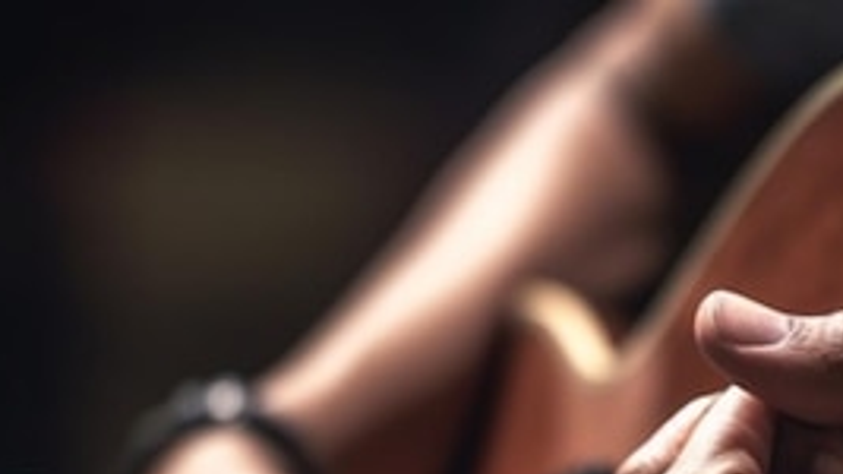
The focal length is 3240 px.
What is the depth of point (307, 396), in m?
1.36
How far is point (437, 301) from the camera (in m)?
1.35
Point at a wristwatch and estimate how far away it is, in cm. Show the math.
Pixel: (206, 415)
Edges: (134, 425), (307, 450)
Apparent span = √((307 − 134)² + (450 − 425)²) = 175 px
Actual span ≈ 7.2 cm
Depth = focal length × actual span ÷ apparent span = 3240 × 7.2 ÷ 175 = 133.3 cm
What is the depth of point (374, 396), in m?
1.34
